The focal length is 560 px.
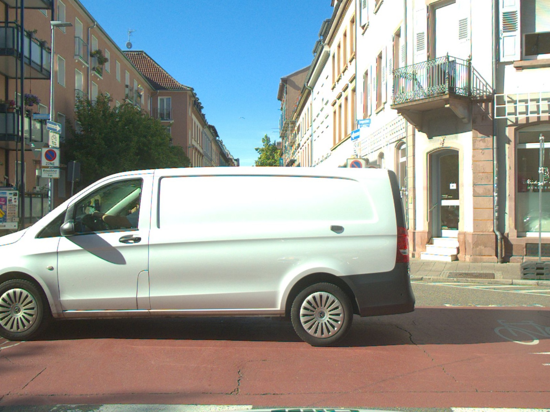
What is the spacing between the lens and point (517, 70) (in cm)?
1451

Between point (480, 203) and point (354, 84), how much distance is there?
13.7 meters

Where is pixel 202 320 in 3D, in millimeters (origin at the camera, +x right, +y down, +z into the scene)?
(-780, 1182, 6044)

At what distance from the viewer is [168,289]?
20.1ft

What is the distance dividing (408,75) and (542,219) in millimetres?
6053

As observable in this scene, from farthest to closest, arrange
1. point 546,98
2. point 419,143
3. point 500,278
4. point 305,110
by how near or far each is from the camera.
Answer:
point 305,110 > point 419,143 > point 546,98 > point 500,278

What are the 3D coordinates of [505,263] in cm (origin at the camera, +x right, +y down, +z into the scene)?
(596, 141, 1422)

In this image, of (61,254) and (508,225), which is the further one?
(508,225)

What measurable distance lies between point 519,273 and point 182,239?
30.5ft

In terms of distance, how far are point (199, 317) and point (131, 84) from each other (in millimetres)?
41870

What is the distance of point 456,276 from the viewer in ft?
40.7

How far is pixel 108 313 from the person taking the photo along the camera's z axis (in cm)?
624

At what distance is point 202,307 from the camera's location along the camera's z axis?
6114mm

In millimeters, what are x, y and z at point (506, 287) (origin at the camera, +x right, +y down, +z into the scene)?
(4452, 1503, 10597)

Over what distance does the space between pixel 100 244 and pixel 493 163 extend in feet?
37.8

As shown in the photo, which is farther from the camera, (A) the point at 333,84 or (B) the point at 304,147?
(B) the point at 304,147

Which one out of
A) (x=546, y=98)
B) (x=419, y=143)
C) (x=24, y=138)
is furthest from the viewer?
(x=24, y=138)

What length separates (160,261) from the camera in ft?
20.0

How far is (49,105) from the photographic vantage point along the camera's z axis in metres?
27.4

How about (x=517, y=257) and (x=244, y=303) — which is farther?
(x=517, y=257)

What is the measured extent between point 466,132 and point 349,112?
1387 cm

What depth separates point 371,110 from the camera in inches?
898

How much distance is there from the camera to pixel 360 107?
25153mm
